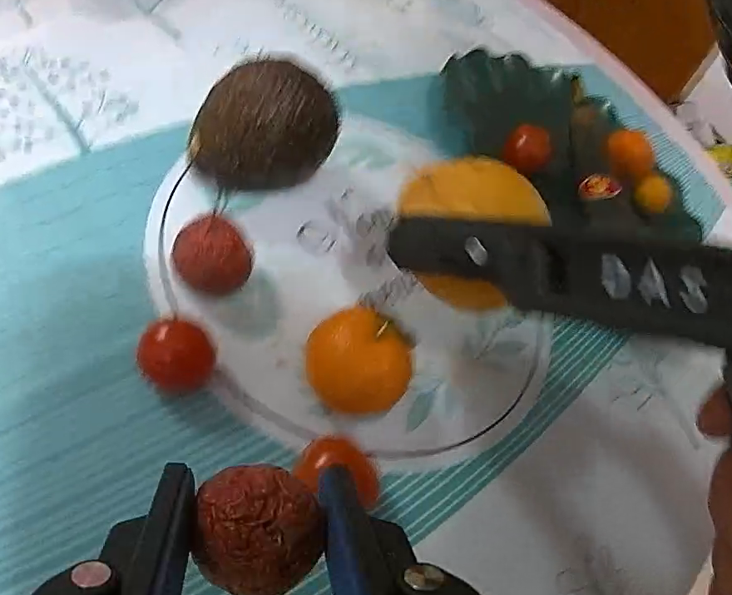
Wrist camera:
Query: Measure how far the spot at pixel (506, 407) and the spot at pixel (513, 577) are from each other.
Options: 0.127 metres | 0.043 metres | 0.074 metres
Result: 0.074 metres
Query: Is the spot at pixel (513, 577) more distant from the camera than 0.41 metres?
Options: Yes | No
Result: No
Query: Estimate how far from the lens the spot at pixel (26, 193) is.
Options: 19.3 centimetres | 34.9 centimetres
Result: 19.3 centimetres
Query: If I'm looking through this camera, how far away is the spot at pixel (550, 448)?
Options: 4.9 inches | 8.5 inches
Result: 8.5 inches
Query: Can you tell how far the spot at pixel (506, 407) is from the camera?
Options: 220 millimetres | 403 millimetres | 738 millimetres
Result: 220 millimetres
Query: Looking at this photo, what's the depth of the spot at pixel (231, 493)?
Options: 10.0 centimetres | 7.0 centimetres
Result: 10.0 centimetres
